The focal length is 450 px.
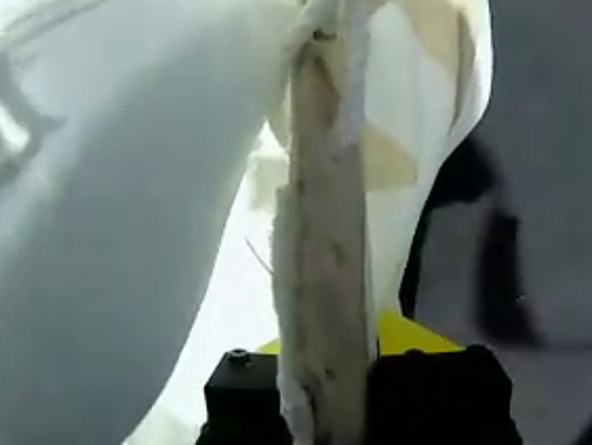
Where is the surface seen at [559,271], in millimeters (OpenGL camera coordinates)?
(129, -29, -194)

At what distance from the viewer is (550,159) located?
180mm

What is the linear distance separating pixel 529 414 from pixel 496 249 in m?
0.113

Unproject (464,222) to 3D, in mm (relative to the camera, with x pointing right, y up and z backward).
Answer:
(78, -1, -198)

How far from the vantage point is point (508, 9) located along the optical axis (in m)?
0.165

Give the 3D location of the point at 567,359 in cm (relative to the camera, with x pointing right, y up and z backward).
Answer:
(14.5, -8.3, -20.6)

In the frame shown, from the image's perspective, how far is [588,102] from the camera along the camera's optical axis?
167mm

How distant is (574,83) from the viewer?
0.167 m

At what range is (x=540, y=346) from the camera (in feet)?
0.682

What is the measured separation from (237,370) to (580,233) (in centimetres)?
18.0

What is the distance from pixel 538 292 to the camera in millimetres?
200

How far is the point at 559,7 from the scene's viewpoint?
0.519ft

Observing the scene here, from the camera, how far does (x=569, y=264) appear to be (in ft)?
0.628

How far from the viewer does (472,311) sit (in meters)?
0.211
